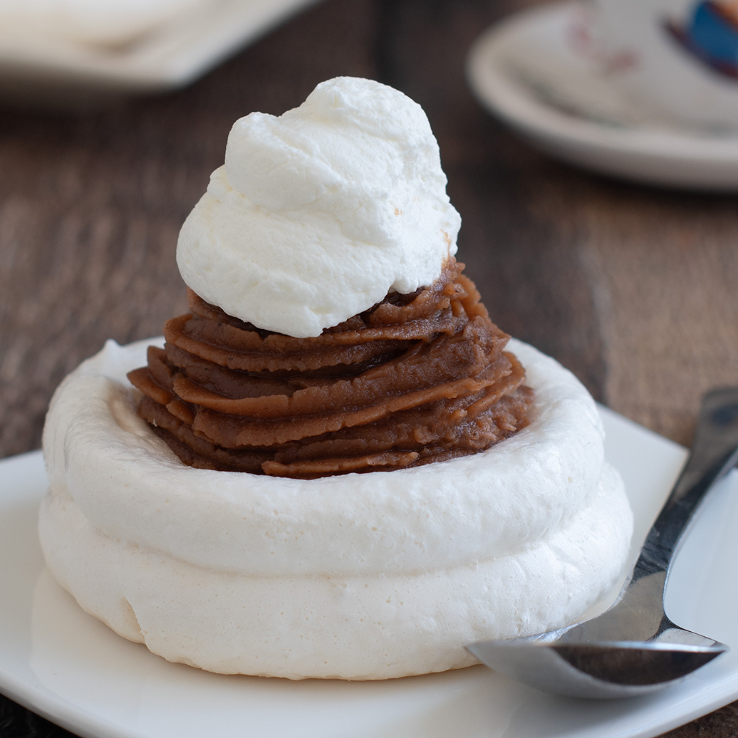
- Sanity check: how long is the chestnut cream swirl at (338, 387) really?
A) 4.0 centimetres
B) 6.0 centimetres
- B) 6.0 centimetres
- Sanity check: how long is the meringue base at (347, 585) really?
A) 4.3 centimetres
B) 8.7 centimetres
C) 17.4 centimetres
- B) 8.7 centimetres
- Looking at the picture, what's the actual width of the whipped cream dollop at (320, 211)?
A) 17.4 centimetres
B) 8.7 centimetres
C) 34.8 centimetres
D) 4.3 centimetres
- D) 4.3 centimetres
